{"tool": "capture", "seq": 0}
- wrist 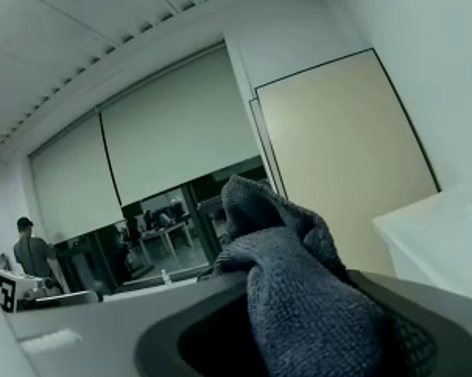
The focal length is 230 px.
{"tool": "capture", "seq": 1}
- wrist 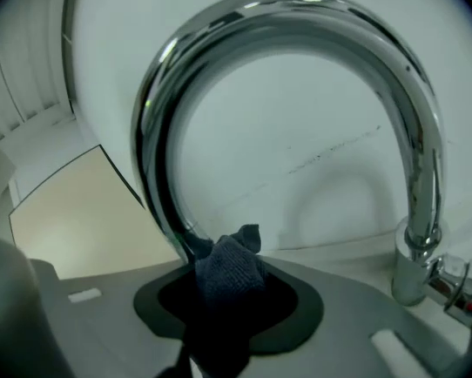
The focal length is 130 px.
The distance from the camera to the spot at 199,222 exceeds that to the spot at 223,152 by 0.18m.
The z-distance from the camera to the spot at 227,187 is 0.22m.
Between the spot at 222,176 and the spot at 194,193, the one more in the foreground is the spot at 222,176.
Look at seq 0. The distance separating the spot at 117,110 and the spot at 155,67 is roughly 0.75m.
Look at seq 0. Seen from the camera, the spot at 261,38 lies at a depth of 1.98m.
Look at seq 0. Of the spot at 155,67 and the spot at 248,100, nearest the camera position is the spot at 248,100.
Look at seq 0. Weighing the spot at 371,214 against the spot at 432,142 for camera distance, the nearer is the spot at 432,142.
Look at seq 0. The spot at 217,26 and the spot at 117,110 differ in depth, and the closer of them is the spot at 217,26.
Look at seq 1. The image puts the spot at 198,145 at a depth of 0.20m.
